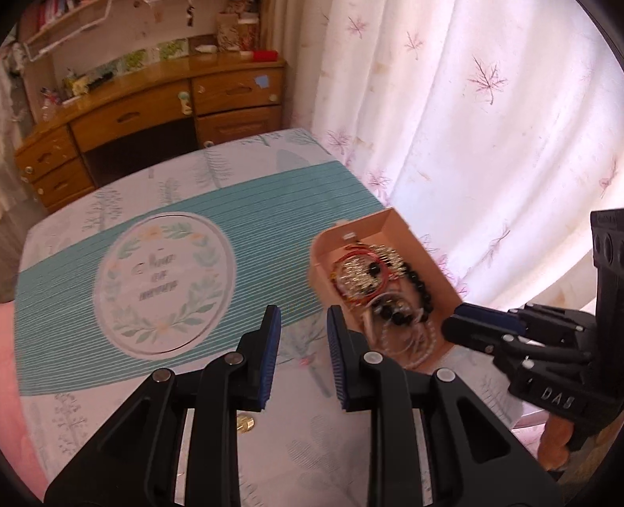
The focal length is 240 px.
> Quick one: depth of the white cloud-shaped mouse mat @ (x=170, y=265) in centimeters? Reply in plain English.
No white cloud-shaped mouse mat in view, so I can't say.
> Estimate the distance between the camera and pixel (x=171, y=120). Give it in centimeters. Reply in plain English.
The distance between the camera and pixel (x=171, y=120) comes out to 67.2 centimeters.
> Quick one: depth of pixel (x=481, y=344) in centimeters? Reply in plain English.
From the lens, pixel (x=481, y=344) is about 11.5 centimeters away.
